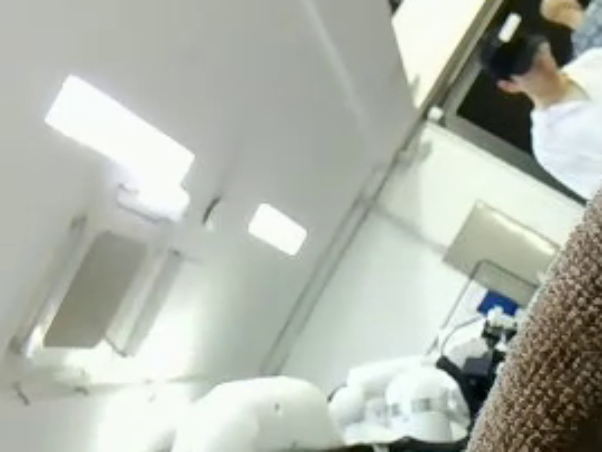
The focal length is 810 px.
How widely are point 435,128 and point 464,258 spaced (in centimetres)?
99.8

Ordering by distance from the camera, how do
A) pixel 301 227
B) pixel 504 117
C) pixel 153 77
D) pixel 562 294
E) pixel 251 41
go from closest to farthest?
pixel 562 294
pixel 153 77
pixel 251 41
pixel 301 227
pixel 504 117

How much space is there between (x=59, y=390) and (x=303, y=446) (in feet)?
8.044

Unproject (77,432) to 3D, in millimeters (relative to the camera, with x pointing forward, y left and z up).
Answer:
(3573, 1041, -904)

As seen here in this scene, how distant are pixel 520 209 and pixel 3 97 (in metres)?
4.383

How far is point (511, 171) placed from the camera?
5.866 m

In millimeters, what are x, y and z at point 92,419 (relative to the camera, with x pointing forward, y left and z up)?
(3682, 989, -867)

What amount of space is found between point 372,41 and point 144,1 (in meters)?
2.268

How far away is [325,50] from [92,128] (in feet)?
5.680

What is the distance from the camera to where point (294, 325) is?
5925 millimetres

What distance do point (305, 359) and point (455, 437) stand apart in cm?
479.5

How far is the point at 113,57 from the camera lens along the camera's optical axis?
8.801ft

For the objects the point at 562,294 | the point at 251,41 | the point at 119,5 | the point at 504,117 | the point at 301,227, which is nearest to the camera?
the point at 562,294

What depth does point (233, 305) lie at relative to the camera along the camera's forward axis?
15.340 feet

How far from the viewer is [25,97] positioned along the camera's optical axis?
93.63 inches

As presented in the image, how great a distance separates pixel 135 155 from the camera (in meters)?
3.088

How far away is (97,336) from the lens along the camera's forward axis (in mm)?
3428

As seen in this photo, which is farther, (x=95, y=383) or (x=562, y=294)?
(x=95, y=383)

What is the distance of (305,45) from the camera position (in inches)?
155.73

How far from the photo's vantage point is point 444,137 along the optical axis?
599.5 cm

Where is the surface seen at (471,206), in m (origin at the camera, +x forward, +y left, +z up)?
(6.008, -1.252, 0.150)

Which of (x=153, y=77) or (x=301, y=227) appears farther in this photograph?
(x=301, y=227)

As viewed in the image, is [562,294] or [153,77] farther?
[153,77]
